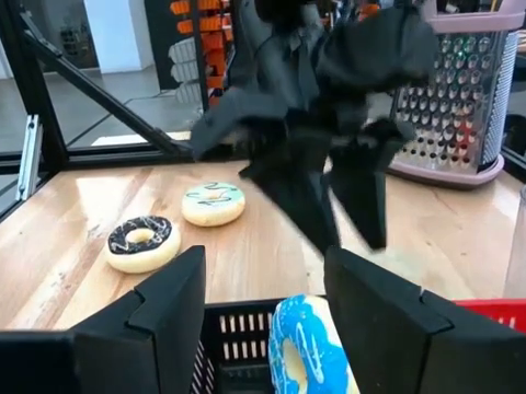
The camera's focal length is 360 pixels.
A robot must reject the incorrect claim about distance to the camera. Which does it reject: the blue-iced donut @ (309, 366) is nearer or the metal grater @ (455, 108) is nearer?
the metal grater is nearer
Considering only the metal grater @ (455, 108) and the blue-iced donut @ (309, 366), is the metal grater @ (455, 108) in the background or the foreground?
the background
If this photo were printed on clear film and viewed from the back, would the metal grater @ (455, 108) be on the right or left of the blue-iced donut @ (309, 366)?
left
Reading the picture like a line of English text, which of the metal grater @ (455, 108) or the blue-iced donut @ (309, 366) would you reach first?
the blue-iced donut
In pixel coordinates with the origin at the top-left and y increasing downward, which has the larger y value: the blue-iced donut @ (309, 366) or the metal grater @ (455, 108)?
the blue-iced donut
